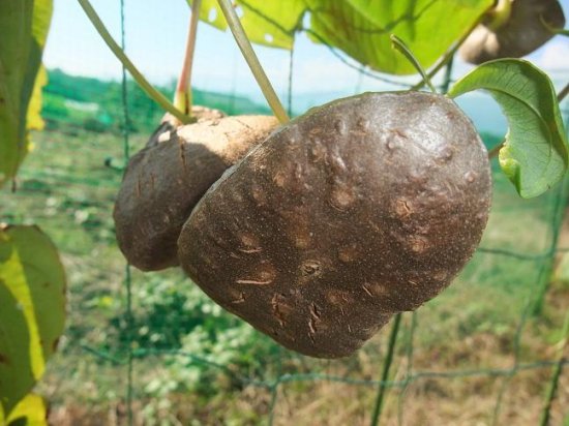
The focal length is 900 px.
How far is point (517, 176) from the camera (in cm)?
29.0
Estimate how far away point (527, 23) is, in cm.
38.2
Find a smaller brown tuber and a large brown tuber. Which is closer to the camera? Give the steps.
Smaller brown tuber: at (178, 182), depth ≈ 33.2 cm
Large brown tuber: at (342, 219), depth ≈ 28.0 cm
Comparison: 28.0 < 33.2
Closer: large brown tuber
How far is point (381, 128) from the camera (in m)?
0.276
